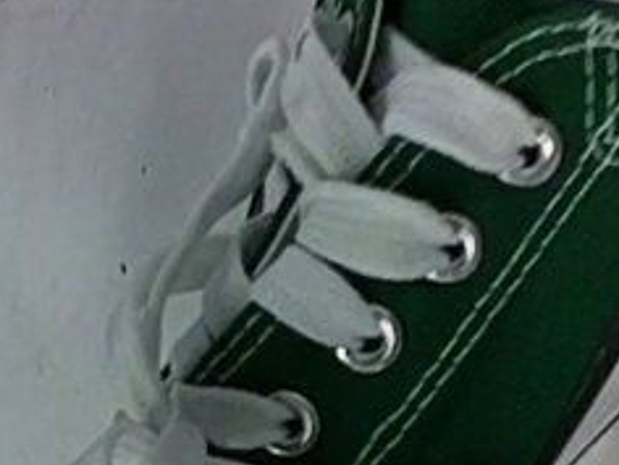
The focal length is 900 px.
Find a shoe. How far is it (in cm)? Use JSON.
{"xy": [520, 151], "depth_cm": 11.6}
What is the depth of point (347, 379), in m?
0.128
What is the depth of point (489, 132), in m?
0.113
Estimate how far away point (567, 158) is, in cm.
11.5
